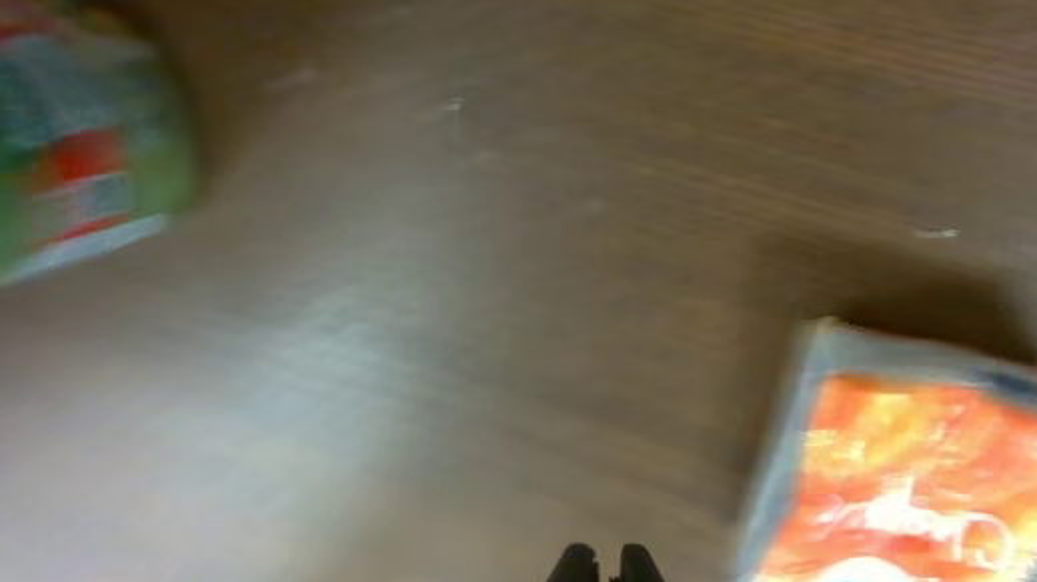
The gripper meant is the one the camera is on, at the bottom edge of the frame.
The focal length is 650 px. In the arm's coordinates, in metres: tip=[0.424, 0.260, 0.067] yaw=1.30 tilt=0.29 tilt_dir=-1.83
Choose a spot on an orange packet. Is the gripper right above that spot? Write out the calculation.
Orange packet: pixel (931, 463)
Spot straight below the gripper: (692, 359)
Gap right in the image ≈ 0.050 m
Gap up in the image ≈ -0.002 m
Image right, in the arm's axes = (cos(yaw), sin(yaw)) = (cos(1.30), sin(1.30)) = (0.267, 0.964)
Image up, in the arm's axes = (-sin(yaw), cos(yaw)) = (-0.964, 0.267)
Move = gap right * image right + gap up * image up = 0.050 * (0.267, 0.964) + (-0.002) * (-0.964, 0.267) = (0.015, 0.048) m
Target = tip + move = (0.424, 0.260) + (0.015, 0.048) = (0.439, 0.308) m
Length of the move = sqrt(0.015^2 + 0.048^2) = 0.050 m
Lined up (within 0.02 m)? 0.050 >= 0.02, so no
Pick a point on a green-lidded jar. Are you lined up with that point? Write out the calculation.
Green-lidded jar: pixel (81, 143)
Spot straight below the gripper: (692, 359)
Gap right in the image ≈ -0.141 m
Gap up in the image ≈ 0.050 m
Image right, in the arm's axes = (cos(yaw), sin(yaw)) = (cos(1.30), sin(1.30)) = (0.267, 0.964)
Image up, in the arm's axes = (-sin(yaw), cos(yaw)) = (-0.964, 0.267)
Move = gap right * image right + gap up * image up = -0.141 * (0.267, 0.964) + 0.050 * (-0.964, 0.267) = (-0.086, -0.123) m
Target = tip + move = (0.424, 0.260) + (-0.086, -0.123) = (0.338, 0.137) m
Length of the move = sqrt((-0.086)^2 + (-0.123)^2) = 0.150 m
Lined up (within 0.02 m)? 0.150 >= 0.02, so no
